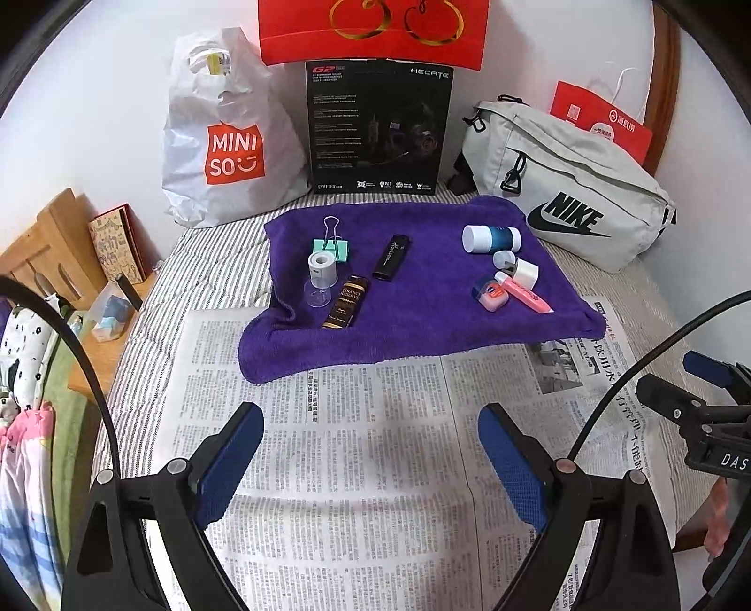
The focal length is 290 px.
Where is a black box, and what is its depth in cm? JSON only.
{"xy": [376, 115], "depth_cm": 33.9}
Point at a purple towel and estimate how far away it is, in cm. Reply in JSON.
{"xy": [426, 312], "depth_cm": 29.0}
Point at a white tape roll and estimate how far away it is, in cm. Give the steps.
Position in the image: (322, 263)
Endpoints: (320, 251), (325, 287)
Size in the image = sqrt((325 - 320)^2 + (287 - 251)^2) = 36 px
Actual size: about 3.9 cm
Depth = focal length * actual size / size in the image = 290 * 3.9 / 36 = 31.4 cm
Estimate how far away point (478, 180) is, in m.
0.422
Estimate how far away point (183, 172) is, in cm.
30.8
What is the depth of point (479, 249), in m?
0.337
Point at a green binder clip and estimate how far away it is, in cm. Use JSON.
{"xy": [340, 249], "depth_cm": 32.7}
